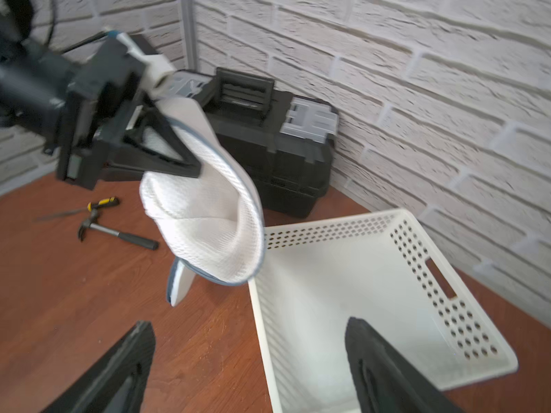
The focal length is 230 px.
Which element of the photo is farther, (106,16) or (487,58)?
(106,16)

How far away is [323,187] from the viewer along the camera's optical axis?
457 millimetres

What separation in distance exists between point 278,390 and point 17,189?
25.46 inches

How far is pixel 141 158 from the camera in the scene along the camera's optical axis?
172mm

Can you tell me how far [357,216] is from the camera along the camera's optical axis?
466 mm

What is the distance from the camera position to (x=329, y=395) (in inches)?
13.88

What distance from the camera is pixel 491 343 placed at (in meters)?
0.37

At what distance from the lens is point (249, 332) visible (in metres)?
0.38

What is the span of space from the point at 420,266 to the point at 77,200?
718mm

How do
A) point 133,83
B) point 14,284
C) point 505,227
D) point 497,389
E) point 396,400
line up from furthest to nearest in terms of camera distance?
point 505,227
point 497,389
point 14,284
point 133,83
point 396,400

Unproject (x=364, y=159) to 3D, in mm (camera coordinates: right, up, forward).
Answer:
(209, 105, 579)

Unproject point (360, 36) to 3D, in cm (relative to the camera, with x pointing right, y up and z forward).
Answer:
(15.9, 30.2, 45.8)

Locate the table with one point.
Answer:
(40, 285)

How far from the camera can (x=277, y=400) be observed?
0.892 ft

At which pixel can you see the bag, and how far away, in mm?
[207,218], 218 mm

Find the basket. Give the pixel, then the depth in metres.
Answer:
(325,223), 0.447 metres

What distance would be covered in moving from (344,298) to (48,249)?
56.2 centimetres

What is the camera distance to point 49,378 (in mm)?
298

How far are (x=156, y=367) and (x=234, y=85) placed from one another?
0.48 meters

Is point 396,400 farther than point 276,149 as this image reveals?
No
